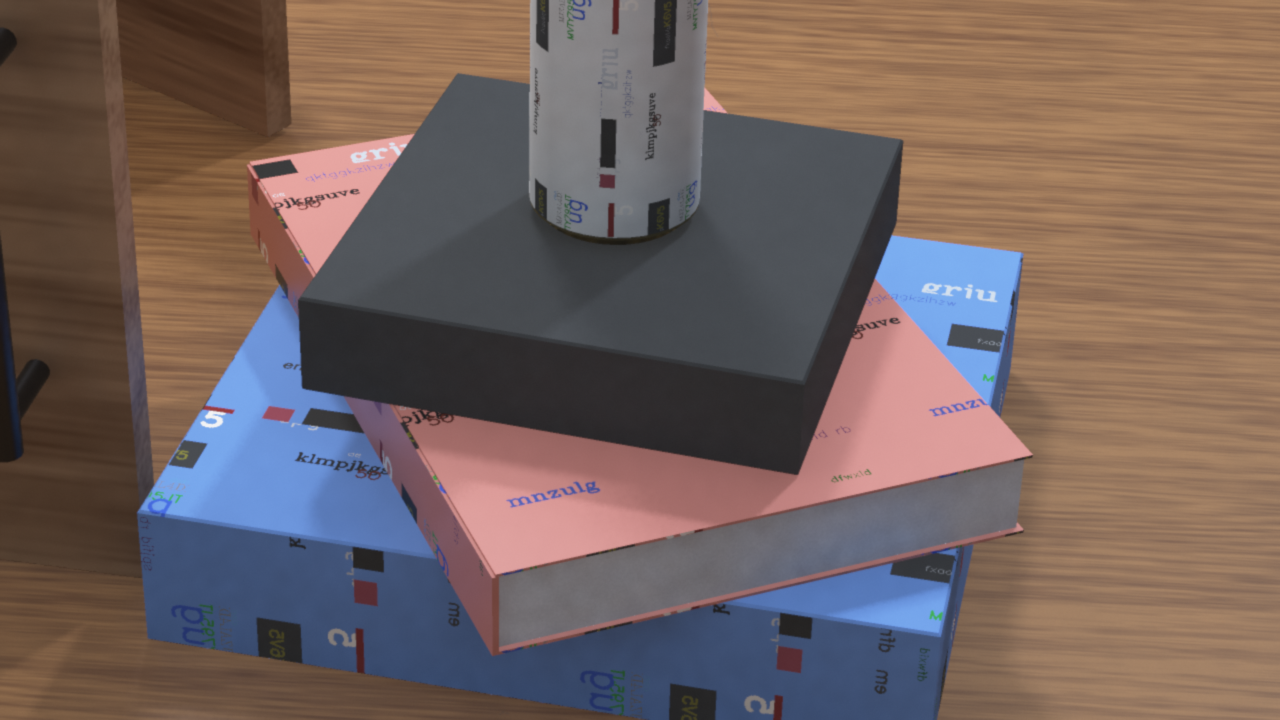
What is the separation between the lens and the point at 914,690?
2.797 feet

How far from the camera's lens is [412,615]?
87.9 centimetres

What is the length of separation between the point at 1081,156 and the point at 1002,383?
0.209m

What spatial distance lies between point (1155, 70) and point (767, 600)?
477 millimetres

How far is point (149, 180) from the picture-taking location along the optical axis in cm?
114.7

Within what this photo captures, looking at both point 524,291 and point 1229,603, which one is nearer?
point 524,291

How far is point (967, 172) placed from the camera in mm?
1169

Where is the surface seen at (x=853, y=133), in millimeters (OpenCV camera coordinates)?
(70, -74, 961)

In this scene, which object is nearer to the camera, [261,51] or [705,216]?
[705,216]

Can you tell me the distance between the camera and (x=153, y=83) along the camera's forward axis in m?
1.202

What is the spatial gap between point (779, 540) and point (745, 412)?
38 millimetres

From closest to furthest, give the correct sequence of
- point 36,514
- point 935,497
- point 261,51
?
point 935,497 → point 36,514 → point 261,51

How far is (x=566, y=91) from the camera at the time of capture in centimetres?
86.9

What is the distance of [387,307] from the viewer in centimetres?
86.4

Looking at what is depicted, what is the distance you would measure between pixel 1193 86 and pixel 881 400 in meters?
0.403

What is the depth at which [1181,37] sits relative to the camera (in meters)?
1.274

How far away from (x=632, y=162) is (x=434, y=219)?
0.070m

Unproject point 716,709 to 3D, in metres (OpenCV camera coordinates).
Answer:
(0.023, 0.104, 0.872)

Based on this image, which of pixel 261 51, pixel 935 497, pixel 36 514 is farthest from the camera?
pixel 261 51

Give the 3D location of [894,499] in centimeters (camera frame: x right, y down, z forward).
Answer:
(7.4, 4.1, 85.7)

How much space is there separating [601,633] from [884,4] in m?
0.503

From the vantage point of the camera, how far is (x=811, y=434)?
86.6 cm
